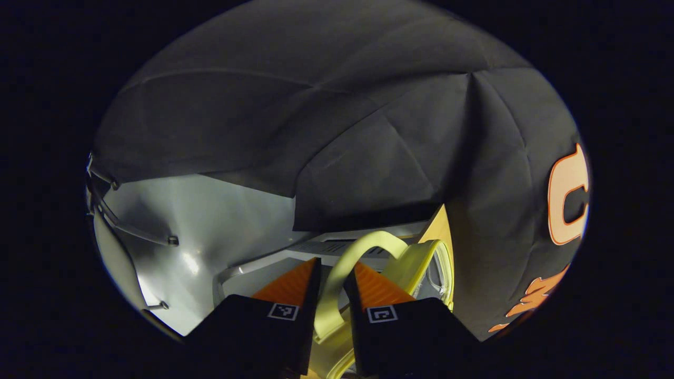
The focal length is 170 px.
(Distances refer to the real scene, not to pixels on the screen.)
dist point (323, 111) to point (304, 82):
0.118 m.
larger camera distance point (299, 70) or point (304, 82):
Point (304, 82).
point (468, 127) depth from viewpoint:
0.370 m.
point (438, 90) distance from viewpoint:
0.315 m.
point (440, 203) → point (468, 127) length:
0.349 m.
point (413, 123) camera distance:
0.457 m.
